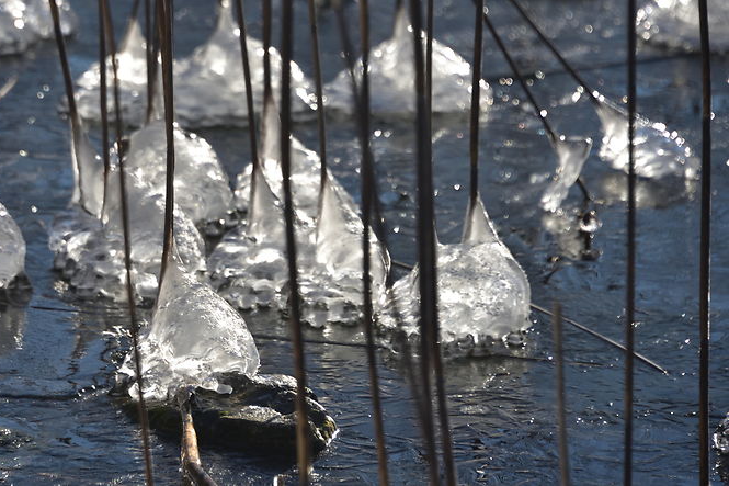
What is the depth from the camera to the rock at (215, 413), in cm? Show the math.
Opposite edges: (121, 407), (336, 423)
True size parallel to the image plane: about 16.5 cm
Size in pixels = sqrt((336 - 121)^2 + (423 - 407)^2) = 216 px
Focal length: about 11240 px
Depth = focal length * true size / size in pixels = 11240 * 16.5 / 216 = 858.6 cm
